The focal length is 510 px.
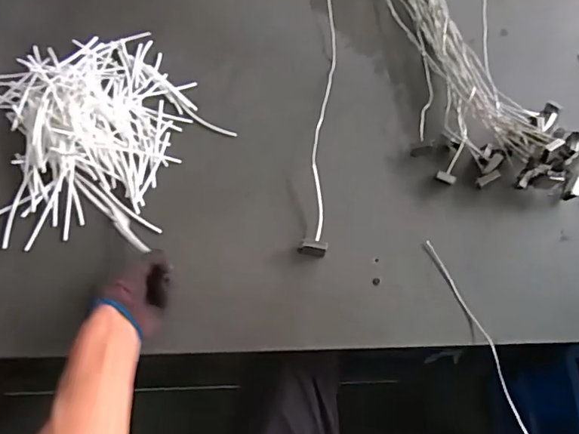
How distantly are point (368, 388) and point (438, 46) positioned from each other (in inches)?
28.26

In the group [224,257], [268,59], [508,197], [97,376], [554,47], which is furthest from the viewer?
[554,47]

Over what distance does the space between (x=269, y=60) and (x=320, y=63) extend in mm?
89

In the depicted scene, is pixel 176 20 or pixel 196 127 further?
pixel 176 20

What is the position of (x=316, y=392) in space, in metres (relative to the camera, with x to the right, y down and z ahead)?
(0.036, 0.234, 0.689)

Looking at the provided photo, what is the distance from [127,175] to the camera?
73.8 centimetres

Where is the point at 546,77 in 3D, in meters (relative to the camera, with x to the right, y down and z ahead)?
(0.506, -0.275, 1.005)

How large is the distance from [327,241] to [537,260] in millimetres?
304

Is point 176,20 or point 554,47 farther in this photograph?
point 554,47

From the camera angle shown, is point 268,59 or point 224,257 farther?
point 268,59

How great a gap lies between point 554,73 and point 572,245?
421mm

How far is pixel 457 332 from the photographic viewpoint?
26.15 inches

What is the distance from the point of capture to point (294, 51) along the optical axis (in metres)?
0.902

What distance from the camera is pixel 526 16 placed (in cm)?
110.8

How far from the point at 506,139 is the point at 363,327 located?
1.224ft

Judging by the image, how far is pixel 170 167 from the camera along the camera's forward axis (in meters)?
0.757

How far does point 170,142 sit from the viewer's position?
775 mm

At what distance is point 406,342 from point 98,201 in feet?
1.498

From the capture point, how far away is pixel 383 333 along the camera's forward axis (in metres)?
0.650

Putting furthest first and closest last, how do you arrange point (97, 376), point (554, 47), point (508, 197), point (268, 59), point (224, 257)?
point (554, 47)
point (268, 59)
point (508, 197)
point (224, 257)
point (97, 376)

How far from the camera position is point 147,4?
95.3cm

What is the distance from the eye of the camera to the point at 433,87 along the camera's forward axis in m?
0.855

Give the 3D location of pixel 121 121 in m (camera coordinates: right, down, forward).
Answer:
(-0.256, -0.145, 0.773)
